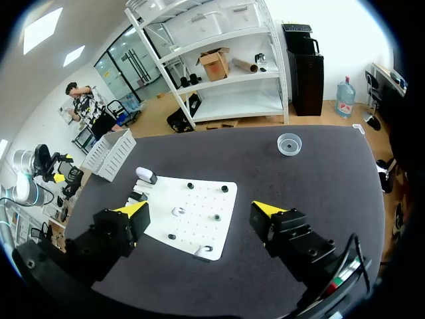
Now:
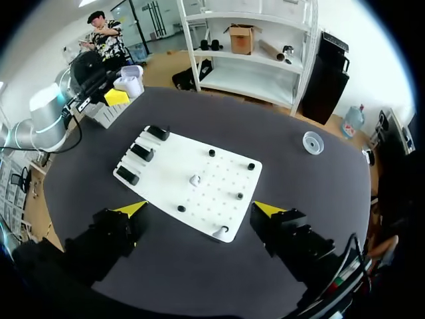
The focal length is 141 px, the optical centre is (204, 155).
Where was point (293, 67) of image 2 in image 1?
[269, 73]
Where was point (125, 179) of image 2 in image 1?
hidden
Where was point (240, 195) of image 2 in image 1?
[218, 217]
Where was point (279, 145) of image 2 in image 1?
[253, 159]
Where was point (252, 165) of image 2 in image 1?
[226, 187]
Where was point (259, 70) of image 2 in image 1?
[243, 87]
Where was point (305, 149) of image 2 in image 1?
[281, 153]
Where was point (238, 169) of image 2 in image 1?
[215, 194]
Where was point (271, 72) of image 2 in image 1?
[254, 85]
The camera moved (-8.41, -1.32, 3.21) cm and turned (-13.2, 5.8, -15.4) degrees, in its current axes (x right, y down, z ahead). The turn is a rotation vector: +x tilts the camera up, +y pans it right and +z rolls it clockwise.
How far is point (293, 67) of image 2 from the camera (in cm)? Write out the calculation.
Same point in image 1: (269, 73)
Lens distortion: too large to triangulate
Depth ≈ 83.5 cm
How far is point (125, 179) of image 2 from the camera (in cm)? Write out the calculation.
Same point in image 1: hidden, so can't triangulate
Depth ≈ 25.1 cm
